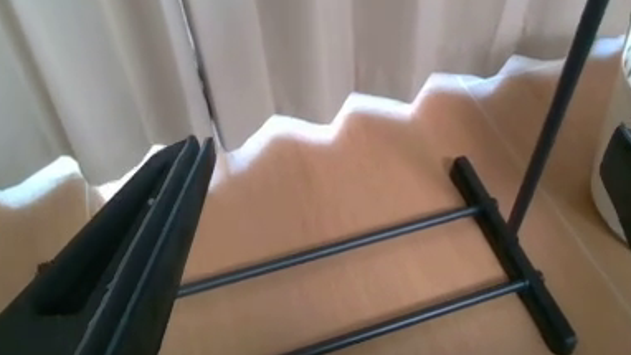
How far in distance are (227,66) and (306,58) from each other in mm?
149

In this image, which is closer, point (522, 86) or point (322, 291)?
point (322, 291)

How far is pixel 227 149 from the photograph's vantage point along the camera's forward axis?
108.4 centimetres

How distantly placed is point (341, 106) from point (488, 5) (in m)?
0.368

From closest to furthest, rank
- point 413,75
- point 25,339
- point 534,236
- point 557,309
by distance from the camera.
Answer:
point 25,339 < point 557,309 < point 534,236 < point 413,75

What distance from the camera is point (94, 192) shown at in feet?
3.551

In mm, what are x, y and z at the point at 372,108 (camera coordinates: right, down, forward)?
(130, -156, 1205)

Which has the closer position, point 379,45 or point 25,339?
point 25,339

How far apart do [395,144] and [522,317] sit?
446 millimetres

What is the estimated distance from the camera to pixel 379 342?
2.794 feet

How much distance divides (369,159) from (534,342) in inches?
18.77

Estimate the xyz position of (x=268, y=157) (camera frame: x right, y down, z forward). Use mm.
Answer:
(-94, -42, 1132)

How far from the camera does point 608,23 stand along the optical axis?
123.6 centimetres

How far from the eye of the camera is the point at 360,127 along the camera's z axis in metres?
1.176

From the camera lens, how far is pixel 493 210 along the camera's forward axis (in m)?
0.962

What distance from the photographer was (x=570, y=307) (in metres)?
0.865

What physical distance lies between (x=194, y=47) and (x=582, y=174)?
2.568 ft

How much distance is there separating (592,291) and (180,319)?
69.1cm

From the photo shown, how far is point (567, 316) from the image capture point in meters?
0.857

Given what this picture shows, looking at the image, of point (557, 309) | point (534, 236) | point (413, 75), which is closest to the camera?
point (557, 309)

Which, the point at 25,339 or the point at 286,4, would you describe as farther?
the point at 286,4

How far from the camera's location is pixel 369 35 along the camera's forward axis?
1.062 m

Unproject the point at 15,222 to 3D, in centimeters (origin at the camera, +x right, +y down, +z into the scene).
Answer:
(-55.3, 8.3, 105.2)
